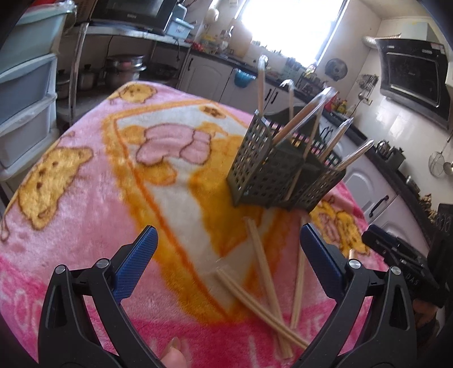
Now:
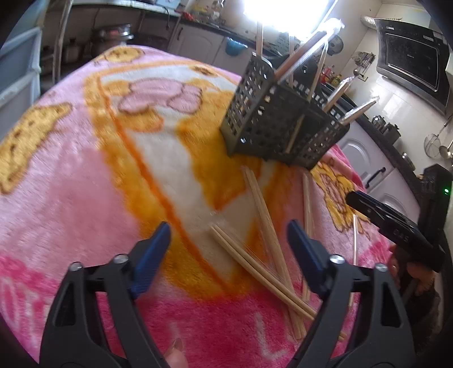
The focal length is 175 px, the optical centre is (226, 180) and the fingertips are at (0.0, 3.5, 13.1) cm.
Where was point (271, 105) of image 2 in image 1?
[270, 165]
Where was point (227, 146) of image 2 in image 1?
[232, 197]
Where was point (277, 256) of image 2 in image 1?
[270, 292]
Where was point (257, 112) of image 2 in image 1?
[258, 171]
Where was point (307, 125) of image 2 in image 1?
[304, 176]
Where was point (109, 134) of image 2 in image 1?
[130, 186]
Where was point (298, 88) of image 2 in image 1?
[297, 138]
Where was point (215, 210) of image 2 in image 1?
[220, 256]
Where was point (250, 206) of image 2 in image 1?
[250, 252]
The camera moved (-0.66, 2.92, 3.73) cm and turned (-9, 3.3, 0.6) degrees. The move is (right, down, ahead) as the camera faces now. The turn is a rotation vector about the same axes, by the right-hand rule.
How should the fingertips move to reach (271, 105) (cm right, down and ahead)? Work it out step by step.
Match in image 1: (270, 165)
Lens distortion: too large to triangulate
Estimated depth ~ 17.6 cm
Right of the camera ~ 5.0 cm
Down from the camera ~ -8.2 cm
Offset = (right, down, depth) - fingertips = (5.0, -8.2, 17.6) - (0.0, 3.5, 13.1) = (5.0, -11.7, 4.5) cm
Between the fingers? no
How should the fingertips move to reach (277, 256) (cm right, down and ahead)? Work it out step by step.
Match in image 1: (270, 292)
Lens distortion: too large to triangulate
Estimated depth ~ 14.8 cm
Right of the camera ~ 4.8 cm
Down from the camera ~ 7.1 cm
Offset = (right, down, depth) - fingertips = (4.8, 7.1, 14.8) - (0.0, 3.5, 13.1) = (4.8, 3.6, 1.7) cm
Between the fingers? no
